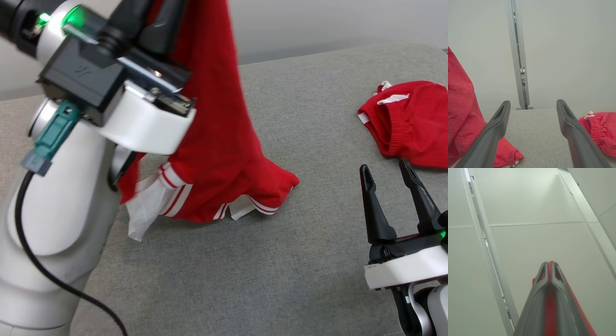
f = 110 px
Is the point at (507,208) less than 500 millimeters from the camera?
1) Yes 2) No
2)
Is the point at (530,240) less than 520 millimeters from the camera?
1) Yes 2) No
2)
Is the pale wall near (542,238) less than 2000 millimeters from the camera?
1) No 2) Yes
2)
